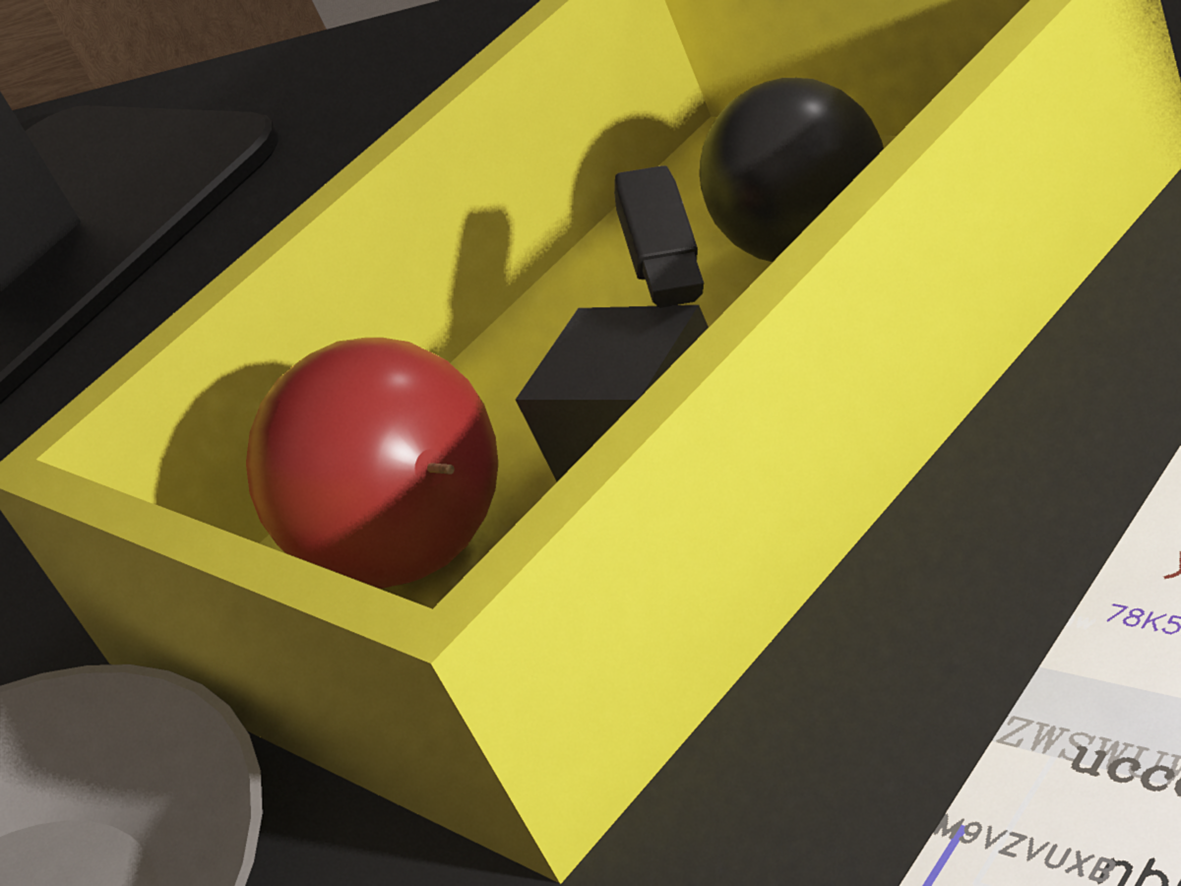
Depth ordering question: point (1020, 513) in front of the ball @ (782, 160) relative to the camera?
Yep
Tell me whether point (553, 81) is closer to the camera than the plug @ (658, 235).
Nope
How much extra depth does point (116, 203) have over point (445, 176)? Use cm.
20.0 cm
